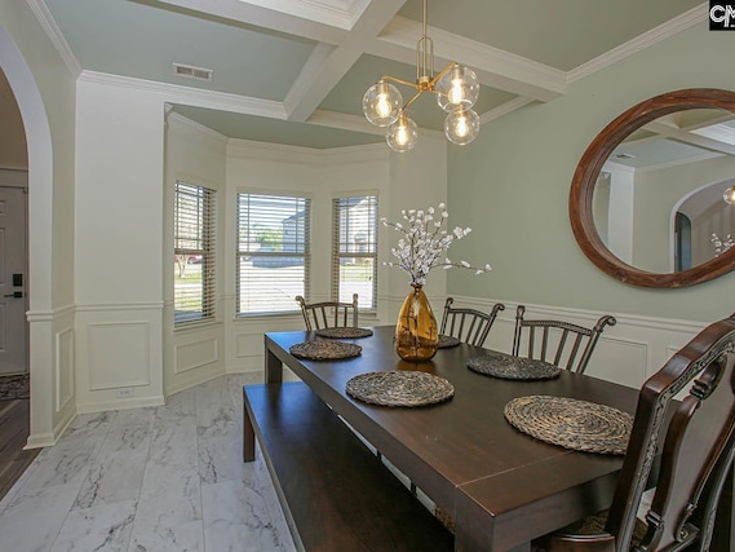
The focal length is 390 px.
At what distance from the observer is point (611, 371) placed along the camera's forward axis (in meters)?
2.82

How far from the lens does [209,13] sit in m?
2.14

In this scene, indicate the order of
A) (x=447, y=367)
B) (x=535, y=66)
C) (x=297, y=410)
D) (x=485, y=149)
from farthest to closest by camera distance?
(x=485, y=149), (x=535, y=66), (x=297, y=410), (x=447, y=367)

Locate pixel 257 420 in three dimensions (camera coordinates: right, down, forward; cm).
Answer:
(-59, 78, 205)

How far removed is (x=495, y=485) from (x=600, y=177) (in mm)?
2835

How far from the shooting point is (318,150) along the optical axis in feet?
15.6

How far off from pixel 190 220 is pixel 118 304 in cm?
117

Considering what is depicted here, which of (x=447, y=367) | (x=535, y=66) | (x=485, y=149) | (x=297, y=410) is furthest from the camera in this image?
(x=485, y=149)

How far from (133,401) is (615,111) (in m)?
4.41

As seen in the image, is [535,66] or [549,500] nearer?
[549,500]

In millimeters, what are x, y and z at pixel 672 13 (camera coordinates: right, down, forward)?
(1833, -1581, 2397)

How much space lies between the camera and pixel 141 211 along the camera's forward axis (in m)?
3.25

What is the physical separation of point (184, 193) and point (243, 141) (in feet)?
3.25

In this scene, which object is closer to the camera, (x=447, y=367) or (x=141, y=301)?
(x=447, y=367)

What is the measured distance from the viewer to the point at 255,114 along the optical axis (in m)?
3.66

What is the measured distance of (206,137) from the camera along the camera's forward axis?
404 cm

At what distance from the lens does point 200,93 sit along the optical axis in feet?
11.2

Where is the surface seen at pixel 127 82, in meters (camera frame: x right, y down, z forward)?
(-2.02, -1.62, 3.16)

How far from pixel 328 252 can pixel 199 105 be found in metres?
2.14

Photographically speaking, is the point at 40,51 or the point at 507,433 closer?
the point at 507,433

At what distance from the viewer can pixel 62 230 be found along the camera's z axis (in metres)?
2.77

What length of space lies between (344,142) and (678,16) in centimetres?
302

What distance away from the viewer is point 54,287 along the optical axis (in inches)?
103
